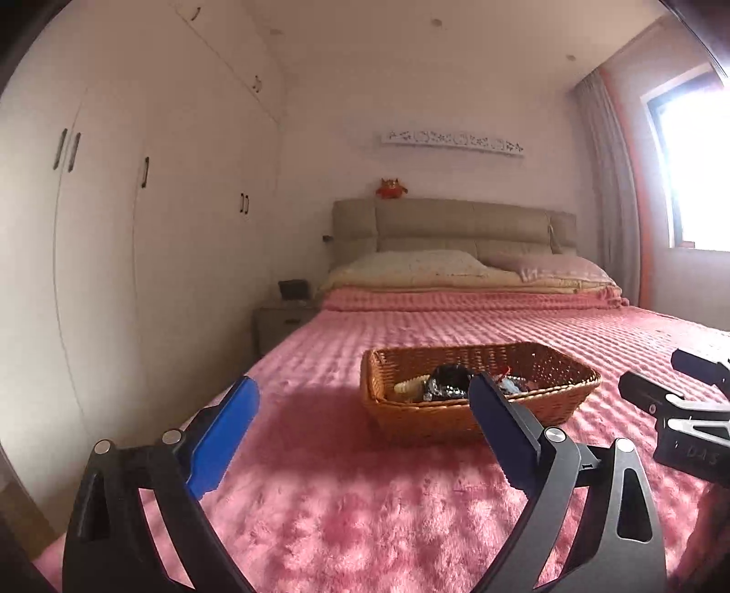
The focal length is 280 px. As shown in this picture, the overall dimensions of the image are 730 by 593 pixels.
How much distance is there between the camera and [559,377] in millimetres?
311

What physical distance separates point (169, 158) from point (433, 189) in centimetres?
170.3

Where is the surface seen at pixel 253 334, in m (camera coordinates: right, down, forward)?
(-0.733, 0.215, 1.745)

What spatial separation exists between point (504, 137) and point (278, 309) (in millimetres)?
2184

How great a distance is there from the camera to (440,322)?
83.7 cm

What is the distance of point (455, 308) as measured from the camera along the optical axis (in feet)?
3.41

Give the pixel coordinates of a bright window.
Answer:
(694, 174)

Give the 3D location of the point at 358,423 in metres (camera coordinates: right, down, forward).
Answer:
(-0.007, 0.143, 0.307)

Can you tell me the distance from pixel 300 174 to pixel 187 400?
5.652ft

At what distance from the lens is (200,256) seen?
3.836 ft

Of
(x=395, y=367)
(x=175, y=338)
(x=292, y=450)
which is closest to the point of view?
(x=292, y=450)

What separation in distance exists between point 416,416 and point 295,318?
62.82 inches

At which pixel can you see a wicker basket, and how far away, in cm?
(479, 354), 40.0 cm

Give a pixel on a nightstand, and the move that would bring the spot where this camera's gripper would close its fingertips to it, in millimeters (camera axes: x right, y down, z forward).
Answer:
(278, 322), offset (-555, 100, 1632)

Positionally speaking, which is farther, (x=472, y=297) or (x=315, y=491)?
(x=472, y=297)

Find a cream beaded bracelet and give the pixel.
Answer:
[411, 388]

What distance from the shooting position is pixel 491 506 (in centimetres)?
16.3

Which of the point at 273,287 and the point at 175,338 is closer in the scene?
the point at 175,338

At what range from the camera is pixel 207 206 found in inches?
46.81

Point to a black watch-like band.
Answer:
[450,381]

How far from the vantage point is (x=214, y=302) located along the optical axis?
1.31 meters

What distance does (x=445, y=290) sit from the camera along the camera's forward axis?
1250 mm
